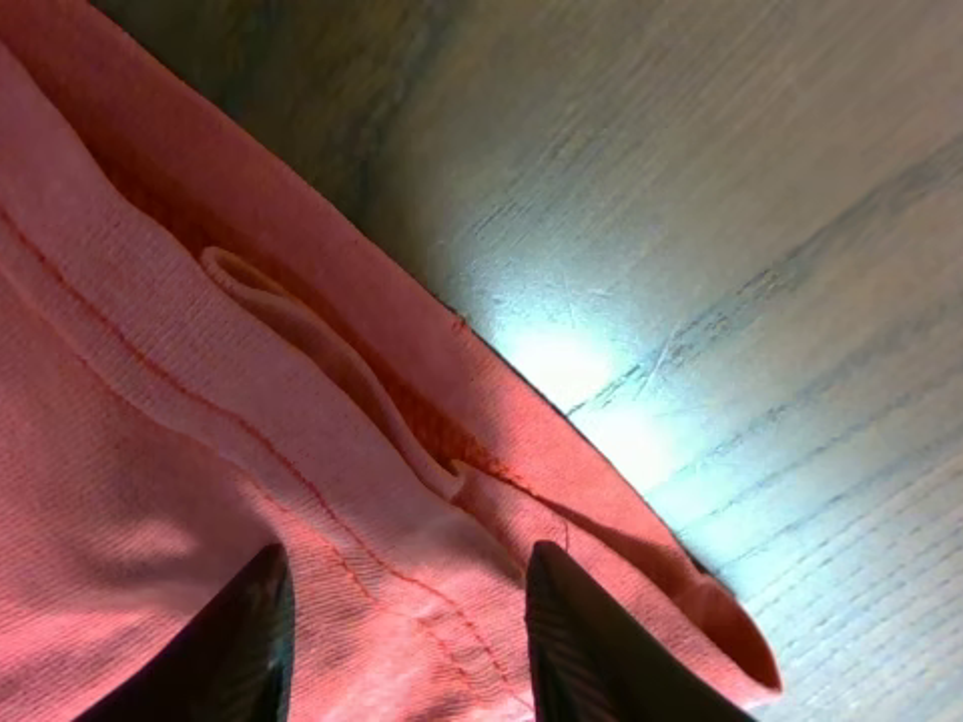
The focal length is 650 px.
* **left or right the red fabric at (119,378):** left
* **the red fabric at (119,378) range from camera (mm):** 79
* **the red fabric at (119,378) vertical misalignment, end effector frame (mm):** 36 up
